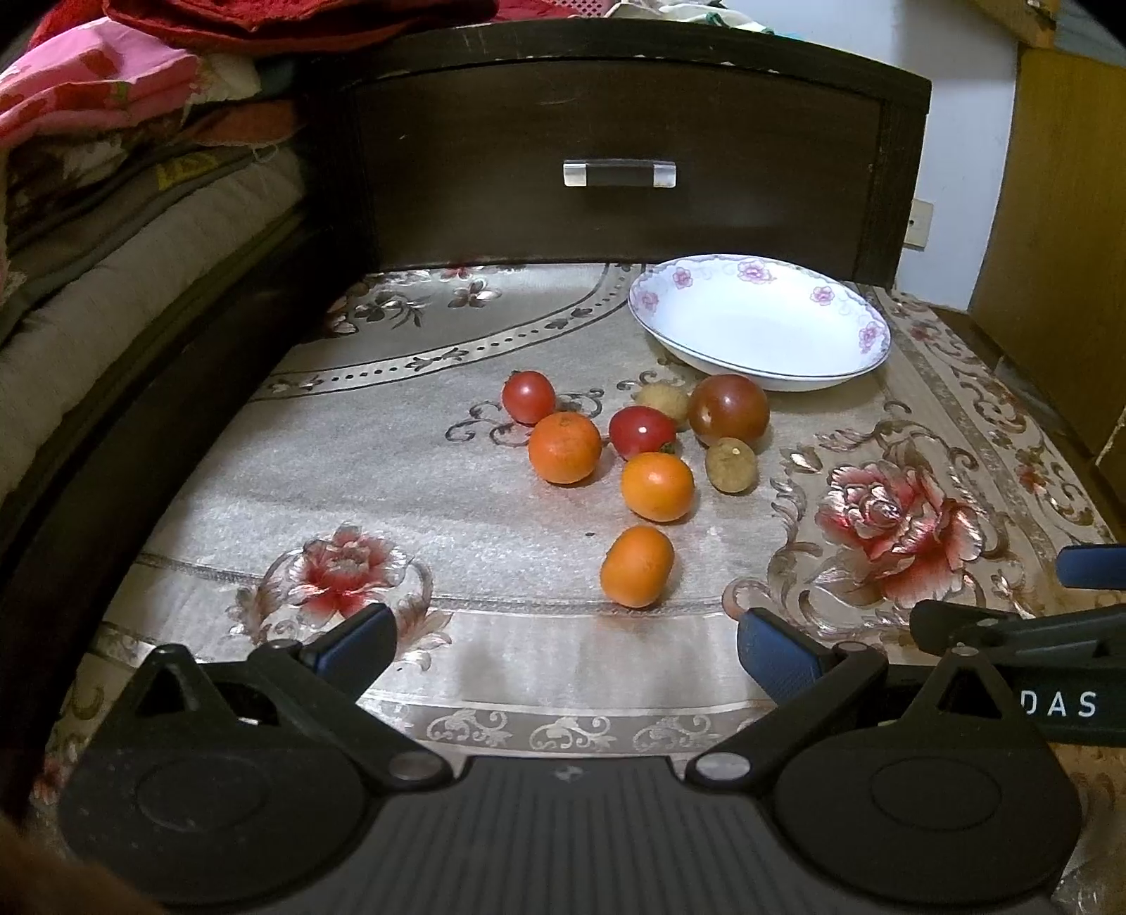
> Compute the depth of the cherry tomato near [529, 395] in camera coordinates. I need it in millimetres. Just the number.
273
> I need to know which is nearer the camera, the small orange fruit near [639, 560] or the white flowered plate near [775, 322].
small orange fruit
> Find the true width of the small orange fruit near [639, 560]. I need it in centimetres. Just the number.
2.4
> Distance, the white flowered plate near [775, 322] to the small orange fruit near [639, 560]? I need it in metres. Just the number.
0.252
